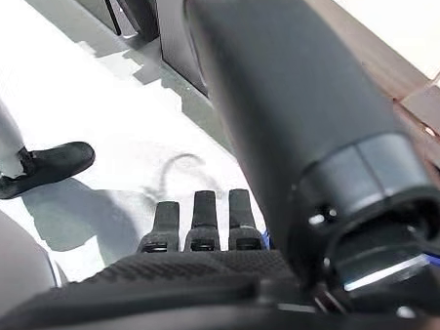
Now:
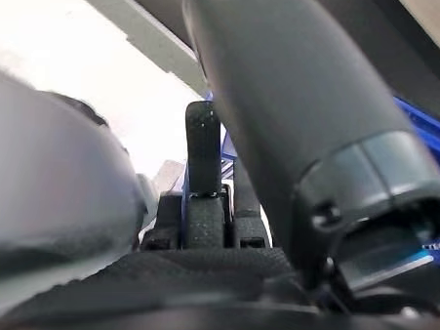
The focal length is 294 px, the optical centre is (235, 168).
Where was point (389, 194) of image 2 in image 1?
on the gripper
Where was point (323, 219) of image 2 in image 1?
on the gripper
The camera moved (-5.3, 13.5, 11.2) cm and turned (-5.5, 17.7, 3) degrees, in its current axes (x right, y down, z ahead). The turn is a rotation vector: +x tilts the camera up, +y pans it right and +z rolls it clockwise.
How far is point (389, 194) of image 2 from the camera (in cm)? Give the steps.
In image 1: it moves with the camera, so can't triangulate
Depth ≈ 4.8 cm
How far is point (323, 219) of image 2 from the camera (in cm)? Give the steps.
In image 1: it moves with the camera, so can't triangulate
Depth ≈ 5.1 cm
